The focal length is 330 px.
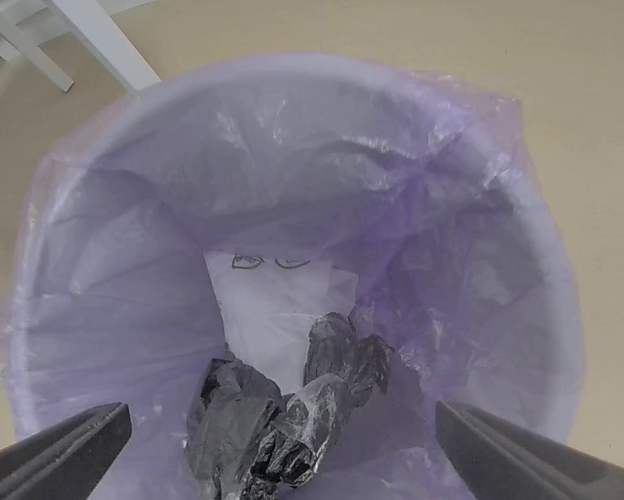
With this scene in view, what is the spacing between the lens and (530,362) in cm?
9.8

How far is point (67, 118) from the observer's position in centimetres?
46.4

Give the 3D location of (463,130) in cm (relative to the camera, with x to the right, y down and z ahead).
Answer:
(5.4, -4.1, 10.8)

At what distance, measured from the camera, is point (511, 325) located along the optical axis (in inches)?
4.25

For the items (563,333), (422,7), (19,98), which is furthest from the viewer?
(19,98)

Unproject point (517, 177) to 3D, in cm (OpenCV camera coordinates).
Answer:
(7.0, -2.4, 10.2)

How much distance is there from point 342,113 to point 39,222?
0.481 feet

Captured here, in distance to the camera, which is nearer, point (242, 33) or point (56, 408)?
point (56, 408)

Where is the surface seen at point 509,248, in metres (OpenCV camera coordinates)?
(0.069, 0.000, 0.107)

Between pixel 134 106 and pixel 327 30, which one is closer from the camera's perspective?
pixel 134 106

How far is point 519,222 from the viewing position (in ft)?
0.335

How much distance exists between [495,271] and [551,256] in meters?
0.022

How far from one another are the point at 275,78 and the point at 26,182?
584mm

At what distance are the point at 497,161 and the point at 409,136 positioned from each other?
33 millimetres

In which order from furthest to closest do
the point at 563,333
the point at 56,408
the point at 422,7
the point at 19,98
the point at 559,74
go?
1. the point at 19,98
2. the point at 422,7
3. the point at 559,74
4. the point at 56,408
5. the point at 563,333

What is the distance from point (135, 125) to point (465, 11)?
49.9cm

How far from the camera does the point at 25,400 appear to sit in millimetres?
109

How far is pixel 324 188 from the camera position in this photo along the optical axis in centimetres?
15.3

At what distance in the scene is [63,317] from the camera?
0.429 ft

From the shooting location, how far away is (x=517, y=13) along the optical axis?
15.29 inches

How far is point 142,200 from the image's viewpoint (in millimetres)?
155

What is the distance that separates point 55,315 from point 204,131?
112 mm

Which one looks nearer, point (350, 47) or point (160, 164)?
point (160, 164)
